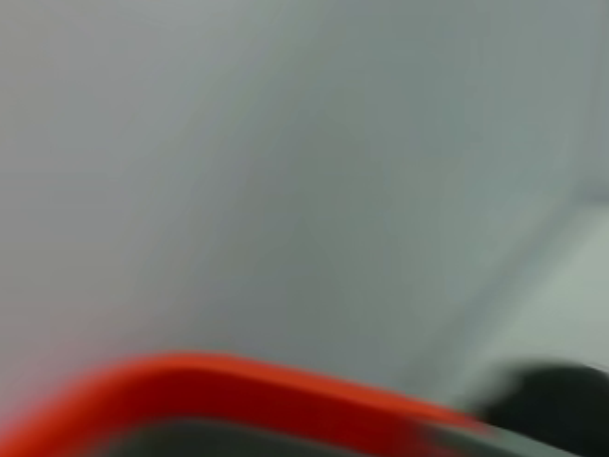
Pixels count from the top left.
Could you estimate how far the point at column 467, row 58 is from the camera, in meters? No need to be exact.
approximately 0.56 meters

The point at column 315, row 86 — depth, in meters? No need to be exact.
approximately 0.46 meters

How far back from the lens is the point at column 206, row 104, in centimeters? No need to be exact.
approximately 40 centimeters

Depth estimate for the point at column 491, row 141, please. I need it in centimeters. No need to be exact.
approximately 63 centimeters

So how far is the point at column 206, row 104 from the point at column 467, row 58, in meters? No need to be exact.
approximately 0.20 meters

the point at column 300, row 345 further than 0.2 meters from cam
yes

